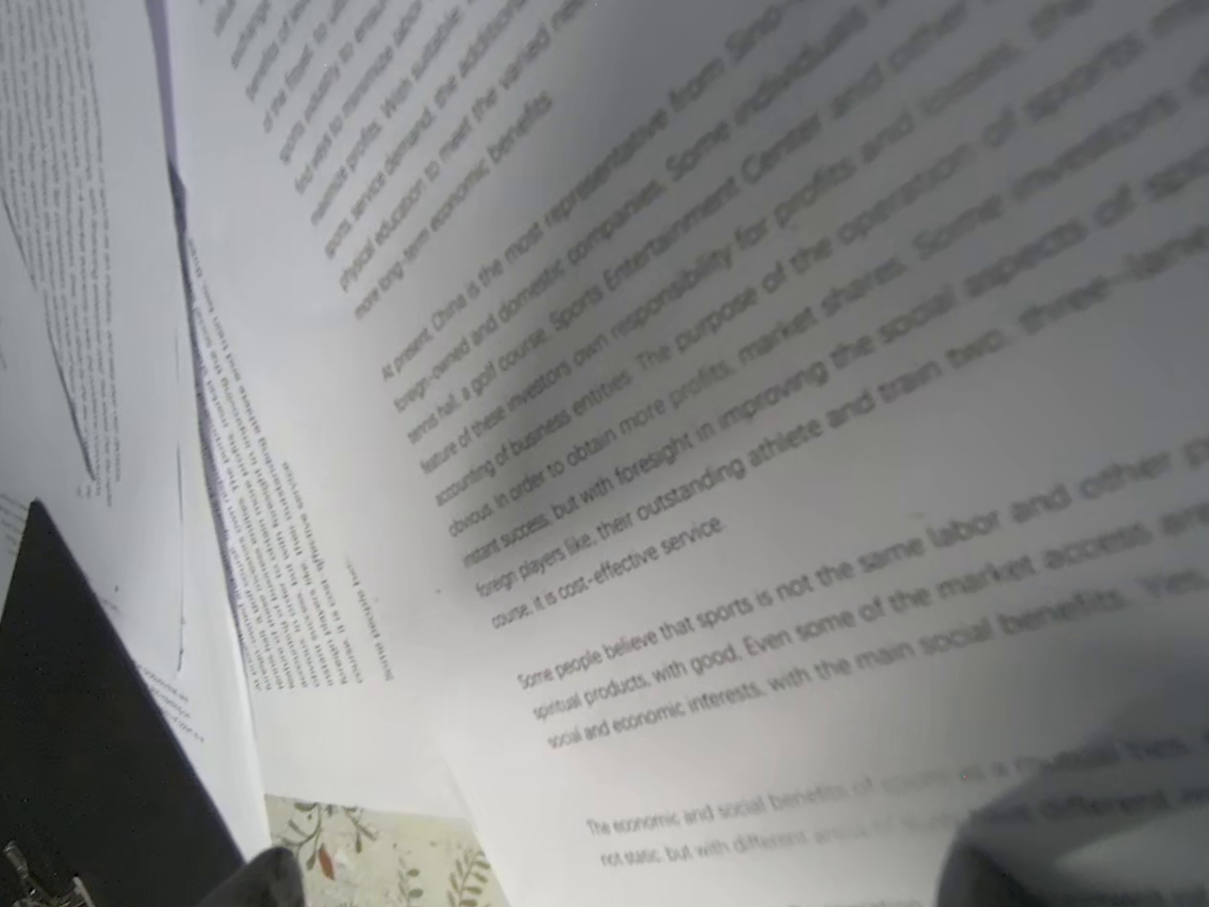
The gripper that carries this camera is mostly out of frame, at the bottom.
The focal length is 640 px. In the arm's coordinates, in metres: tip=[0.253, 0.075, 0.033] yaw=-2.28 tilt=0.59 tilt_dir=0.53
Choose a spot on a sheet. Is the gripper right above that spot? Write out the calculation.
Sheet: at (906, 378)
Going straight down, the gripper lands at: (688, 787)
Gap right in the image ≈ 0.028 m
Gap up in the image ≈ 0.069 m
Image right, in the arm's axes = (cos(yaw), sin(yaw)) = (cos(-2.28), sin(-2.28)) = (-0.651, -0.759)
Image up, in the arm's axes = (-sin(yaw), cos(yaw)) = (0.759, -0.651)
Move = gap right × image right + gap up × image up = 0.028 × (-0.651, -0.759) + 0.069 × (0.759, -0.651) = (0.034, -0.066) m
Goal = tip + move = (0.253, 0.075) + (0.034, -0.066) = (0.287, 0.009) m
Length of the move = √(0.034² + (-0.066)²) = 0.074 m
Lined up (within 0.02 m)? 0.074 ≥ 0.02, so no
